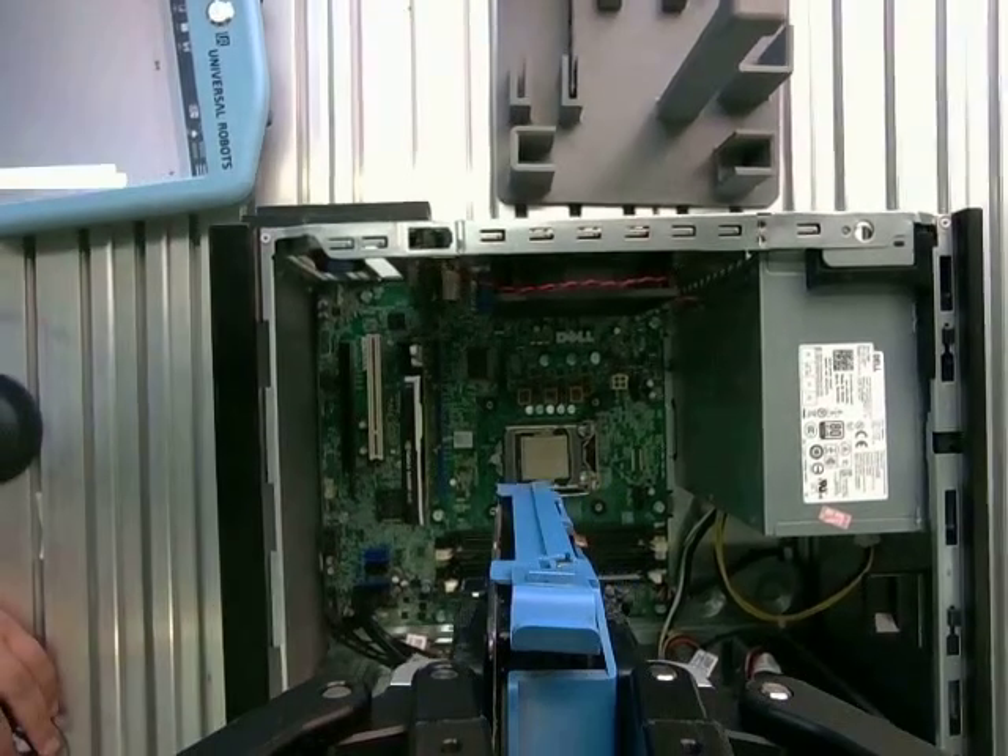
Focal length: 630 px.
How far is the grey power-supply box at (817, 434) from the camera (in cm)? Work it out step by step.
Physical span ≈ 13.6 cm
Edge pixels: (808, 253), (823, 533)
Span in the image = sqrt((823 - 808)^2 + (533 - 253)^2) = 280 px
Depth = focal length * physical span / span in the image = 630 * 13.6 / 280 = 30.6 cm
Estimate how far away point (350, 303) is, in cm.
43.6
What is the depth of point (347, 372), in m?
0.430
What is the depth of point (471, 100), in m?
0.453
